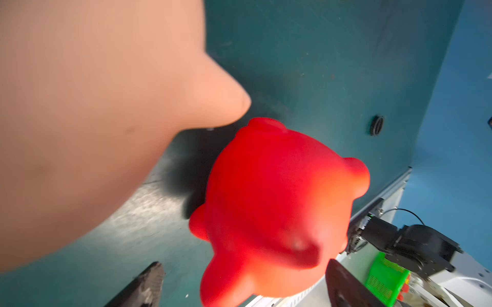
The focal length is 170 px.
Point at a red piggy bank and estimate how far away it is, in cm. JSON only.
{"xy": [272, 218], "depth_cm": 9.1}
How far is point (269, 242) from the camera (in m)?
0.09
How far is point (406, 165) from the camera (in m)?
0.53
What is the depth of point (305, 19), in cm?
16.1
